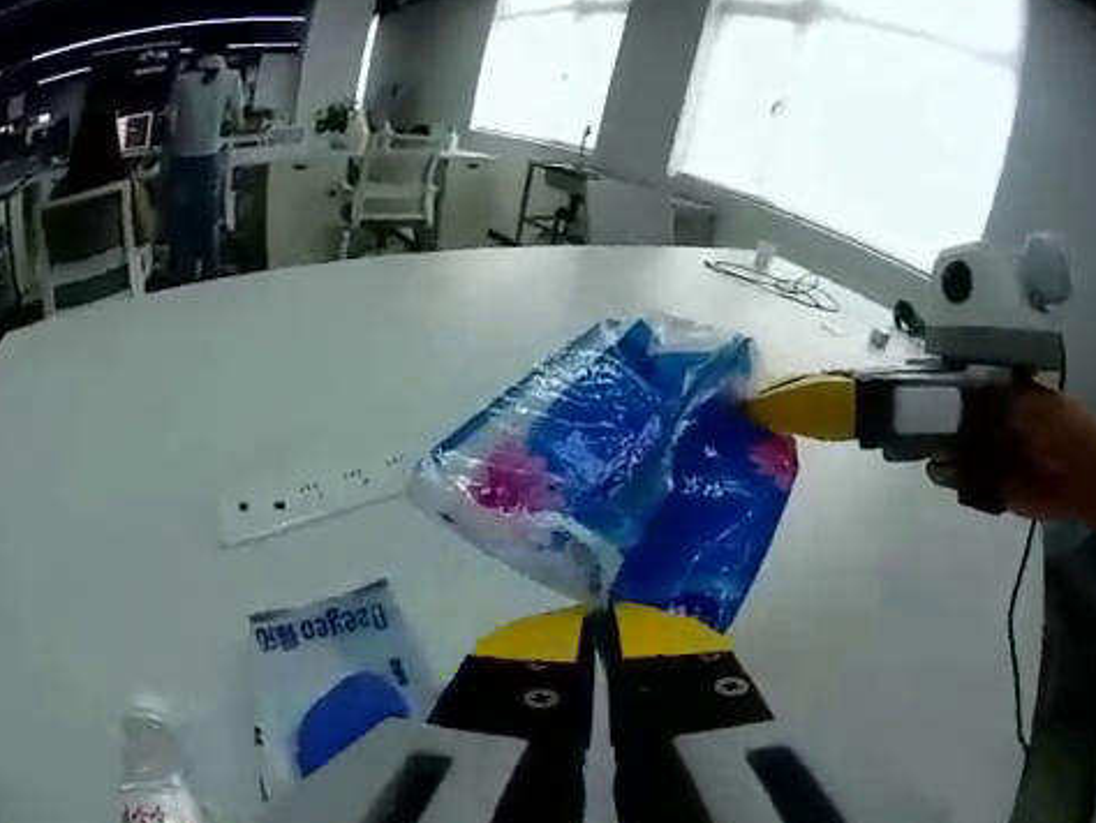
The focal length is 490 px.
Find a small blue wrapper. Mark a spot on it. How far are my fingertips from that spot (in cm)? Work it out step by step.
Where the fingertips would meet: pixel (591, 577), depth ≈ 12.4 cm
Small blue wrapper: pixel (616, 477), depth ≈ 13.9 cm
Forward = object depth − fingertip depth = 13.9 − 12.4 = 1.5 cm
Right of the fingertips ≈ 0.7 cm
Down from the fingertips ≈ -2.5 cm
Straight-line distance = √(forward² + right² + down²) = √(1.5² + 0.7² + (-2.5)²) = 3.0 cm
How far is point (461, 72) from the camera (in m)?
3.88
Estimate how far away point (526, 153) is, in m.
3.48
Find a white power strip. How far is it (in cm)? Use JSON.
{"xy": [276, 505], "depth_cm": 31.9}
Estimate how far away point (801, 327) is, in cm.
104.7
